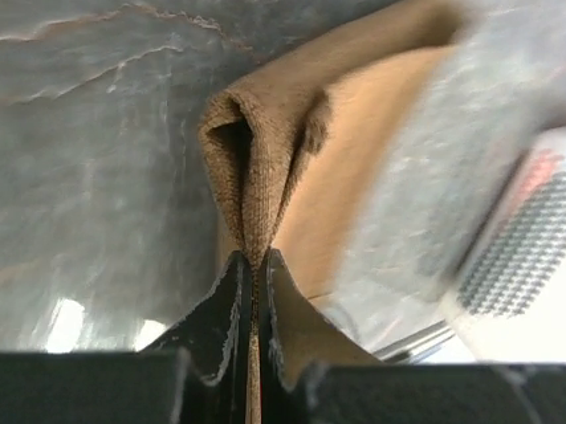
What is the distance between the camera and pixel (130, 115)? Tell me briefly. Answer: In this image, the depth of pixel (130, 115) is roughly 0.202 m.
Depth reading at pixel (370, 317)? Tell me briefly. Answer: Relative to the camera, pixel (370, 317) sits at a depth of 0.547 m.
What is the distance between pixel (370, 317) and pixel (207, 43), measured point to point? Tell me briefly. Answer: Straight-line distance, pixel (370, 317) to pixel (207, 43): 0.402 m.
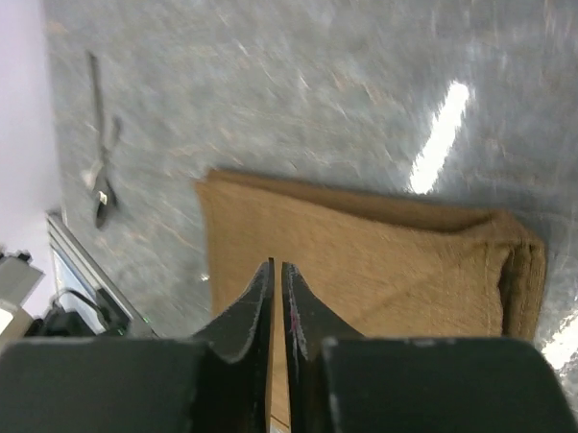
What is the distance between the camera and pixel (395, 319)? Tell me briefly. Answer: In this image, the depth of pixel (395, 319) is roughly 0.231 m.
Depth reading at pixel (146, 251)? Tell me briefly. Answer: Relative to the camera, pixel (146, 251) sits at a depth of 0.452 m.
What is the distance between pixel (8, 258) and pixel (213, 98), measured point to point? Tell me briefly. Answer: Straight-line distance, pixel (8, 258) to pixel (213, 98): 0.180 m.
